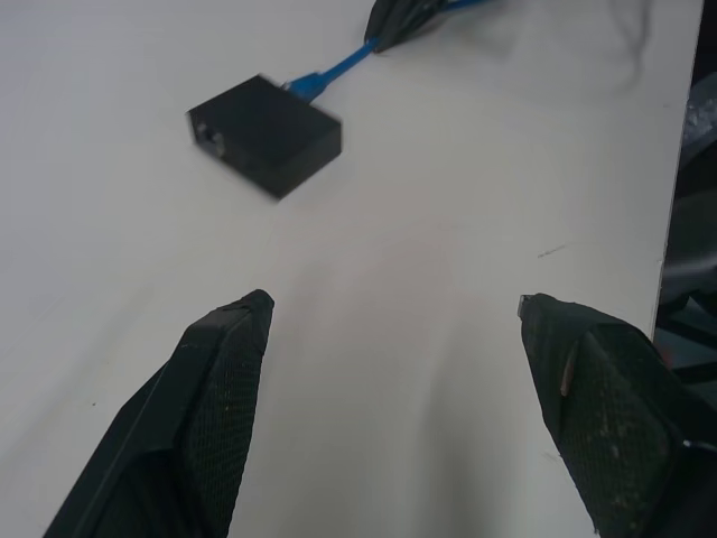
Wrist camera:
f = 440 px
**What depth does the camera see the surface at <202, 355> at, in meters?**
0.070

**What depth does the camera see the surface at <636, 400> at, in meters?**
0.061

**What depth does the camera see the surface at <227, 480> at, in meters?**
0.073

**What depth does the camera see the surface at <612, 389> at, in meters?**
0.065

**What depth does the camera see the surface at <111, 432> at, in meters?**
0.062

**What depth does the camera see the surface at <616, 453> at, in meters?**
0.063

